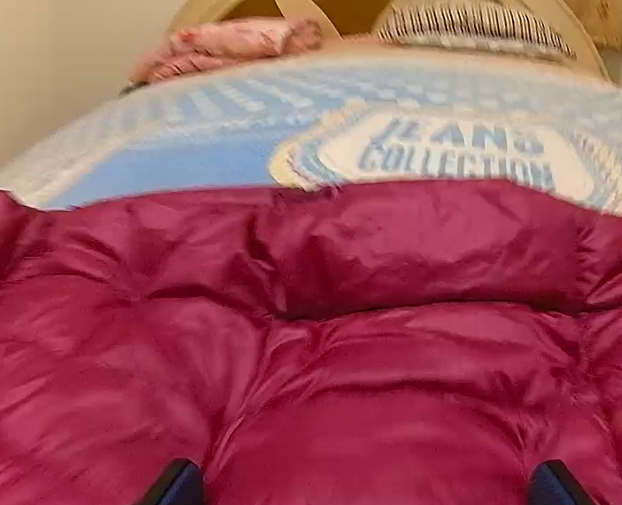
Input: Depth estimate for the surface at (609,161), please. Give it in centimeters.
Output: 34.2
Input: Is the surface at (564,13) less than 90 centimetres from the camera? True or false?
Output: false
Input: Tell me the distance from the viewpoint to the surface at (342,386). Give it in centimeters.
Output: 12.9
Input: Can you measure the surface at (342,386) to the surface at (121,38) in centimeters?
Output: 222.3
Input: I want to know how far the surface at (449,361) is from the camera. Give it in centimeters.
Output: 12.8
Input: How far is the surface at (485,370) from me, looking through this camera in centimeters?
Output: 12.3
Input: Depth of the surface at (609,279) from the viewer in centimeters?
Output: 15.2
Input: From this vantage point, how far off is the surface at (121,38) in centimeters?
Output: 174.6
